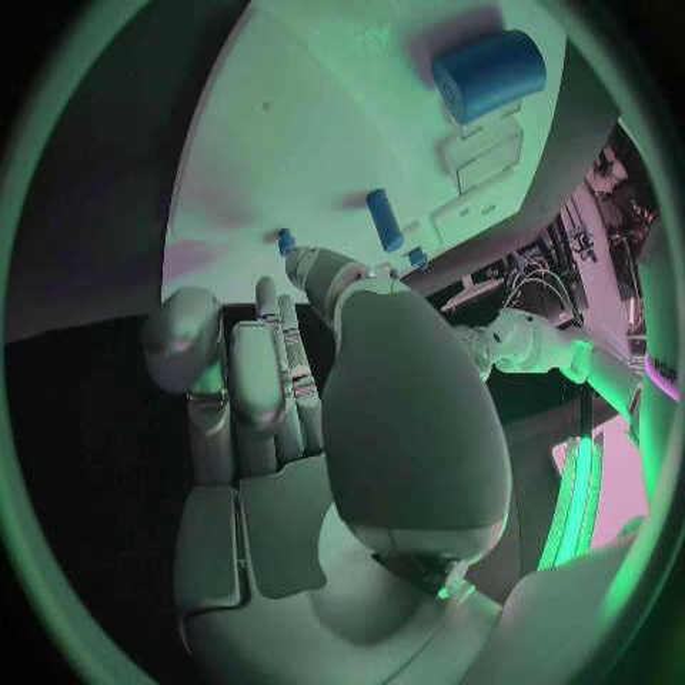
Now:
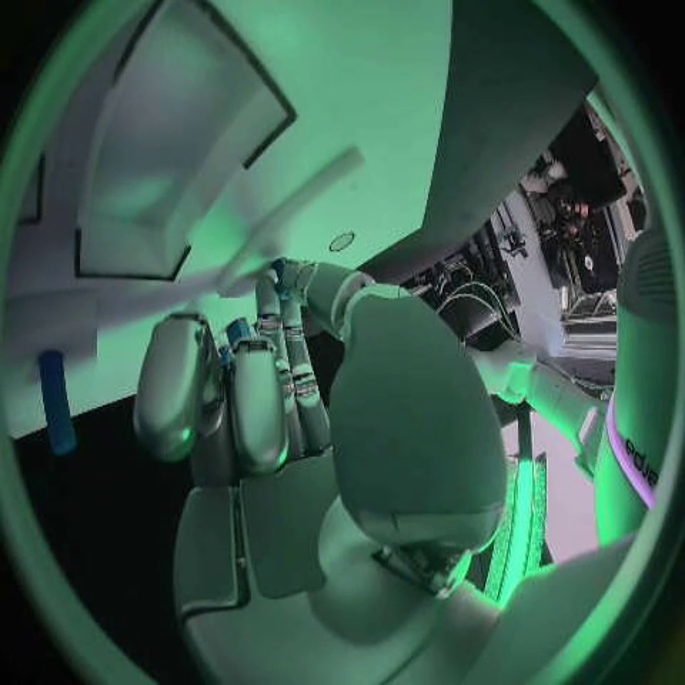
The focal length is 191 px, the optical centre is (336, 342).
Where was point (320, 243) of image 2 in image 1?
[479, 208]
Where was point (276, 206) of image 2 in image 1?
[480, 183]
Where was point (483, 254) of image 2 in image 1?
[556, 250]
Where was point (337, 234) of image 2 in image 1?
[486, 206]
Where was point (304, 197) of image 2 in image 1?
[489, 183]
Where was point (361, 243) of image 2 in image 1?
[489, 215]
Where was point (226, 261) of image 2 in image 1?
[449, 202]
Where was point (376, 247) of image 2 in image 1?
[492, 221]
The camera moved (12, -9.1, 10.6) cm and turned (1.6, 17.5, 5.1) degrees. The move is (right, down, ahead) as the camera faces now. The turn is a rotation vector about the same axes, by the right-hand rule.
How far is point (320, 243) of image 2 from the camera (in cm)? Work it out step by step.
Same point in image 1: (479, 208)
Lens distortion: too large to triangulate
Depth by eye: about 12.9 cm
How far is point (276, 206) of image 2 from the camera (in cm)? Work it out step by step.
Same point in image 1: (480, 183)
Lens distortion: too large to triangulate
Depth by eye: about 8.0 cm
